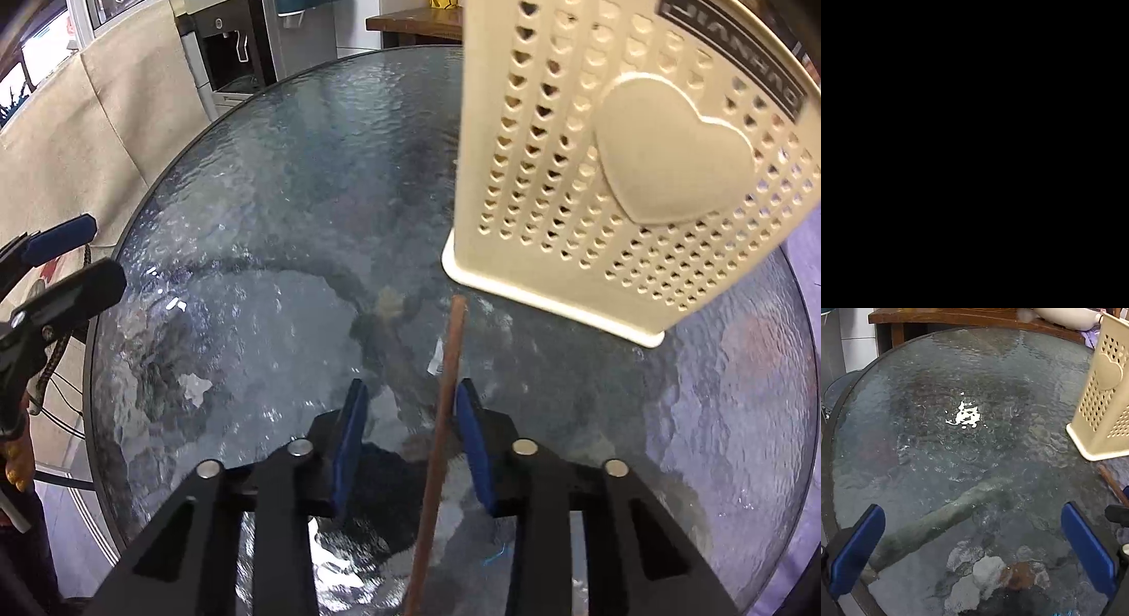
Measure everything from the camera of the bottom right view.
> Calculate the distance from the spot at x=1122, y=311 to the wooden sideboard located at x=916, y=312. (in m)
approx. 1.201 m
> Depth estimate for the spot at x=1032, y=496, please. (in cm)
approx. 20.2 cm
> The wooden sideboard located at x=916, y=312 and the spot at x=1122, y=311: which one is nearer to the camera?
the wooden sideboard located at x=916, y=312
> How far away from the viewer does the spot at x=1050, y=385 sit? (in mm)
approx. 352 mm
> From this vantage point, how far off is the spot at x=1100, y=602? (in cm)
approx. 13.5 cm
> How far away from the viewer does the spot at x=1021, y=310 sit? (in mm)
approx. 784 mm
